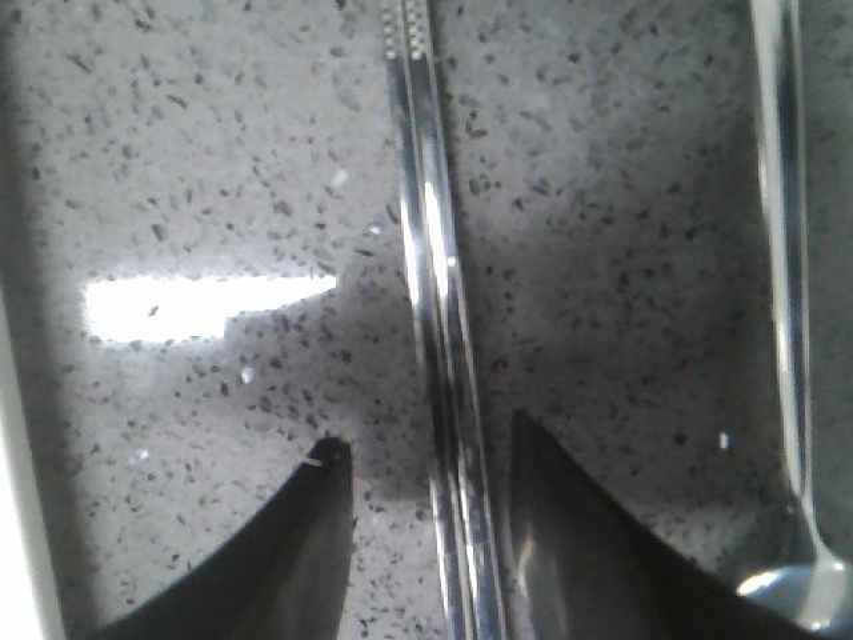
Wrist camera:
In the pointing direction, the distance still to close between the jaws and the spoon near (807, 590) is 1.2 cm.
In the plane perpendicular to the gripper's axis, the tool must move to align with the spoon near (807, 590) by 7.8 cm to the right and 3.4 cm down.
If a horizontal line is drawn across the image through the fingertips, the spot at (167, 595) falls below it.
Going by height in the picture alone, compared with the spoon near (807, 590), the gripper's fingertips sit higher.
